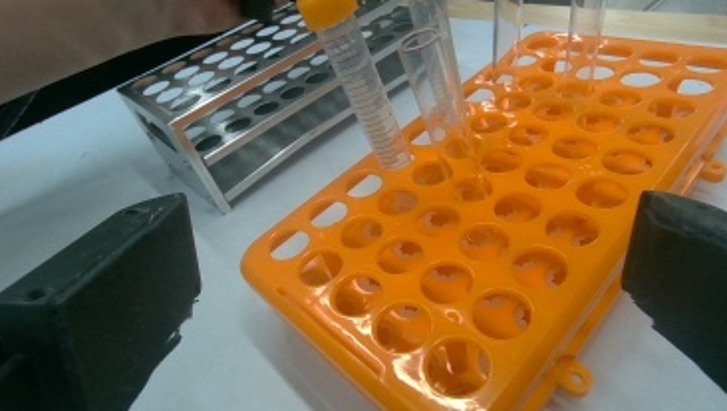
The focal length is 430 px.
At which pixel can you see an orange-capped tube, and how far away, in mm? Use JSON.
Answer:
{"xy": [356, 66], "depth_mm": 173}

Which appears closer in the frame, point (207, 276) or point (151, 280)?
point (151, 280)

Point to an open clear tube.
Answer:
(439, 86)

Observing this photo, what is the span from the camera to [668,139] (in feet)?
0.585

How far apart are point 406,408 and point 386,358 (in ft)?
0.054

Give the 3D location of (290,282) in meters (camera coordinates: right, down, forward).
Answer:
(-0.028, 0.030, 0.166)

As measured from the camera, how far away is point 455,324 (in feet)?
0.446

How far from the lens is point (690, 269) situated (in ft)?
0.223

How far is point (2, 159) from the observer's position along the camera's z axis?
0.452 metres

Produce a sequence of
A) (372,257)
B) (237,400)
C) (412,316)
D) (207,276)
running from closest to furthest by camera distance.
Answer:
(412,316)
(372,257)
(237,400)
(207,276)

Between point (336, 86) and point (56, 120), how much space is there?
1.226ft

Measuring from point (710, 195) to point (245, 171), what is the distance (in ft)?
0.878

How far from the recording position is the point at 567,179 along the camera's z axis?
17.6cm

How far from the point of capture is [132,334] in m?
0.069

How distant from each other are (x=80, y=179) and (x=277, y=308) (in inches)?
12.27

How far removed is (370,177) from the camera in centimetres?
21.3

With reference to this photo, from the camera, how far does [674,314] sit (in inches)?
2.85

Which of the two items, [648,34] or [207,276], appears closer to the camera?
[207,276]

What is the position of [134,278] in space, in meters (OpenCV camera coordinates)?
(-0.037, 0.012, 0.070)
